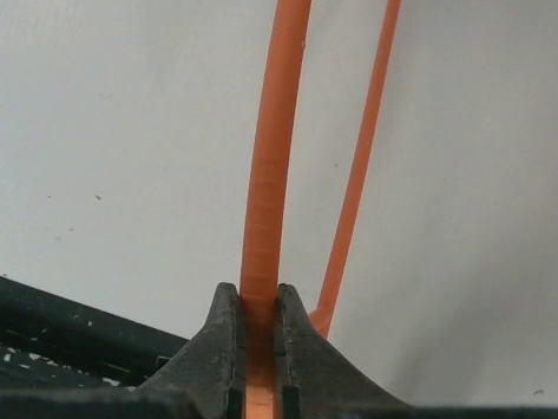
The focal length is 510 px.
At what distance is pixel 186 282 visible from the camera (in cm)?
32.9

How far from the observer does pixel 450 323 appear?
0.338 meters

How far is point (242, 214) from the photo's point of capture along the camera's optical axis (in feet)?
1.084

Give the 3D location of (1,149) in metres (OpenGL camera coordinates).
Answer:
(-0.178, 0.038, -0.323)

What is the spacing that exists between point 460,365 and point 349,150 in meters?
0.162

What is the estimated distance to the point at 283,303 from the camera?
0.402 ft

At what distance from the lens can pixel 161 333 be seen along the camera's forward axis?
0.331 meters

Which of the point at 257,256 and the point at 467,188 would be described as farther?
the point at 467,188

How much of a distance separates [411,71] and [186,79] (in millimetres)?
145

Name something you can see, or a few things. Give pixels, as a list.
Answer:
- orange hanger (271,128)

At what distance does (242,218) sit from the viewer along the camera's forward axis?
13.01 inches

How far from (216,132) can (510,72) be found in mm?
196

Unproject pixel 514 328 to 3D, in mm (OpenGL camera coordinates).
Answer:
(158, -80, -340)

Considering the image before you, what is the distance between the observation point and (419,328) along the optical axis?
1.105 feet

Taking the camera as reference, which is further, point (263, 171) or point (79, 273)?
point (79, 273)

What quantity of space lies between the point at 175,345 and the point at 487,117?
25.5cm

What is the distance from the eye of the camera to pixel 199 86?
12.93 inches
